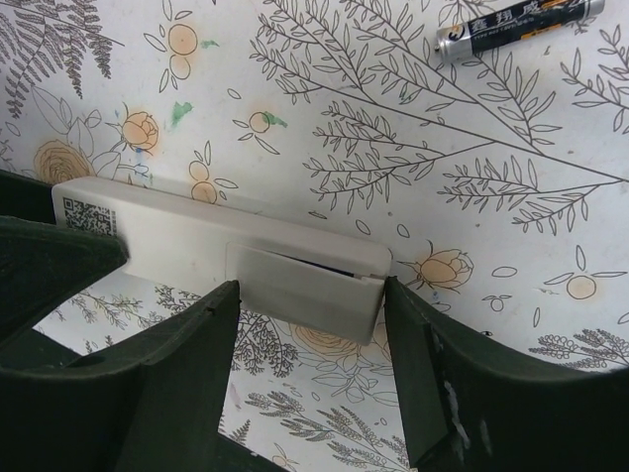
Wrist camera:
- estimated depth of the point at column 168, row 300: 200 millimetres.
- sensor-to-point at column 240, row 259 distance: 150 millimetres.
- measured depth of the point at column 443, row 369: 81 millimetres.
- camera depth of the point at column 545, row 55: 116 millimetres.
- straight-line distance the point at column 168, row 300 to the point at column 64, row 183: 73 millimetres.
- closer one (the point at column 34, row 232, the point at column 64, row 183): The point at column 34, row 232.
